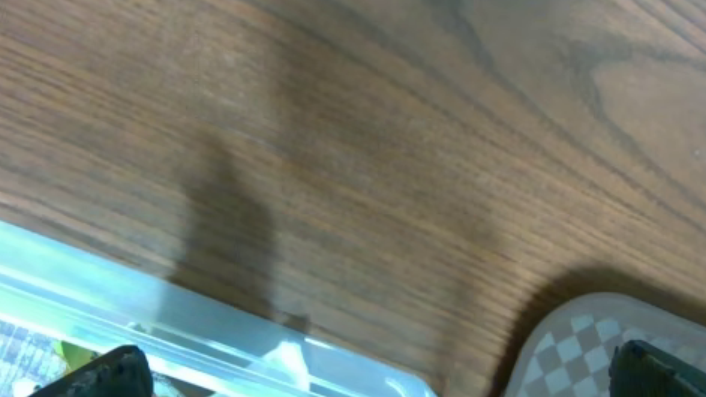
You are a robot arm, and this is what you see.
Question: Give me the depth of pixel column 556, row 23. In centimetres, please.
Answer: Approx. 25.3 cm.

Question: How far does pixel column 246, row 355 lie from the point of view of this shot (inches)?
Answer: Approx. 8.7 in.

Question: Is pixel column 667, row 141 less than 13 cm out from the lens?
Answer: No.

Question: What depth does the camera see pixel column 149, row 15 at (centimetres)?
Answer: Approx. 22.7 cm.

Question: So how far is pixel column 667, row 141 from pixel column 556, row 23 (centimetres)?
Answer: Approx. 9.3 cm.

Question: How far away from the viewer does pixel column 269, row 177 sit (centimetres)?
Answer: Approx. 23.6 cm.

